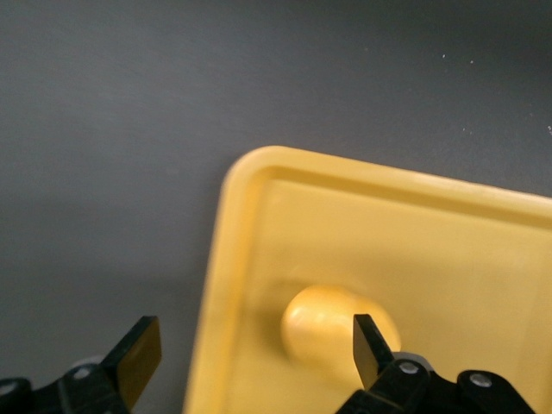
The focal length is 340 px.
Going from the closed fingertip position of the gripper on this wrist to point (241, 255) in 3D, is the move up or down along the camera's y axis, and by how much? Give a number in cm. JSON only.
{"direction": "up", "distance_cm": 2.7}

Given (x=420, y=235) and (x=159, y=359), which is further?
(x=420, y=235)

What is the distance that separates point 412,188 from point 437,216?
0.04 meters

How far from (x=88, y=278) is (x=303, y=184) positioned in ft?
0.64

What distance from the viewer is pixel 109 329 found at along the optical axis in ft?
0.92

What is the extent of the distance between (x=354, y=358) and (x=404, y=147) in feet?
0.60

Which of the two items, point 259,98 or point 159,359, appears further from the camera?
point 259,98

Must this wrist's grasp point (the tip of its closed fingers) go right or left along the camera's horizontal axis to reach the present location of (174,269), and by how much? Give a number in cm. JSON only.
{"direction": "left", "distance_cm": 7.6}

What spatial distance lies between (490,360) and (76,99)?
1.332 feet

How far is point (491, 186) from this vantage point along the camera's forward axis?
0.28m

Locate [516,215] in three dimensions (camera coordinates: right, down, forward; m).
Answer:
(0.189, 0.004, 0.263)

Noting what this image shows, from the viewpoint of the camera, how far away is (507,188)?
0.28 meters

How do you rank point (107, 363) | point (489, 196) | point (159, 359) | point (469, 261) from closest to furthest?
1. point (107, 363)
2. point (159, 359)
3. point (489, 196)
4. point (469, 261)

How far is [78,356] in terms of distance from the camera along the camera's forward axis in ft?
0.93

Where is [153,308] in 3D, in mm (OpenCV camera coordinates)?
(-106, 82, 281)

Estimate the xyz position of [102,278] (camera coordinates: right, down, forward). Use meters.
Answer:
(-0.147, 0.056, 0.277)

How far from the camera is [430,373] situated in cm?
10.7

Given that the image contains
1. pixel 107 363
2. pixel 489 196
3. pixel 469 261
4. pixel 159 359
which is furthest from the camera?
pixel 469 261

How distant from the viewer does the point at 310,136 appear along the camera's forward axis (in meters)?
0.27

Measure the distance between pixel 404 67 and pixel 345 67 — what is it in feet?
0.16

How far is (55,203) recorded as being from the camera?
27.1cm

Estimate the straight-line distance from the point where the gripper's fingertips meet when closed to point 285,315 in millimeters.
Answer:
95

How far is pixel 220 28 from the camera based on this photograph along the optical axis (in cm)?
26.0

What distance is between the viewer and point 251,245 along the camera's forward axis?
27.1cm

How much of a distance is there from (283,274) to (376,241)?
82mm

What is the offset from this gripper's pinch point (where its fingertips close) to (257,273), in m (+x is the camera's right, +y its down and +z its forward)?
(-0.007, -0.010, 0.111)

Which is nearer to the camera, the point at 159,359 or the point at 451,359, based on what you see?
the point at 159,359
